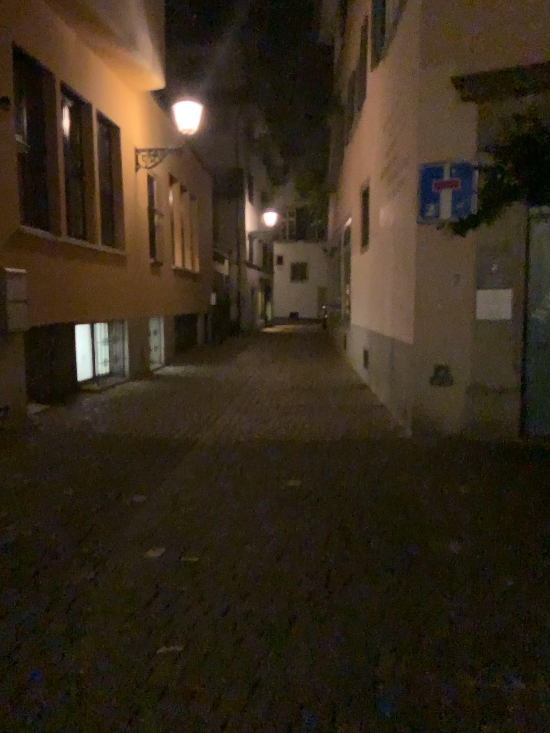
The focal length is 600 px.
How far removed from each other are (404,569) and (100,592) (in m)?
1.54

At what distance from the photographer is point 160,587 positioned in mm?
2998

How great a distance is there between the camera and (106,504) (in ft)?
13.5

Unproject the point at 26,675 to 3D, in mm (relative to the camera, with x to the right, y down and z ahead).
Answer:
(-957, 1224, 2320)

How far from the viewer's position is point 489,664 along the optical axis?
2.36 metres

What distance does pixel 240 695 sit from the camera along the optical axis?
86.5 inches

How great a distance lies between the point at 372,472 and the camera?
4.71 meters

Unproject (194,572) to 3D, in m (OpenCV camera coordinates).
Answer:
(-0.41, 1.12, 3.14)

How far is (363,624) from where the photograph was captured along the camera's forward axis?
104 inches

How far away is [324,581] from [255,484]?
1.56 metres

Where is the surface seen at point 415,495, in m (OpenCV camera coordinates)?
(0.98, 0.95, 4.17)

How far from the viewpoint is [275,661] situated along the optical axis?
2.40 metres

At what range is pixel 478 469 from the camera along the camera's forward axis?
4645mm

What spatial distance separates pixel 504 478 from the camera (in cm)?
442

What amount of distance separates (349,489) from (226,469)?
1092 millimetres

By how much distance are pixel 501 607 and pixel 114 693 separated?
1.71m
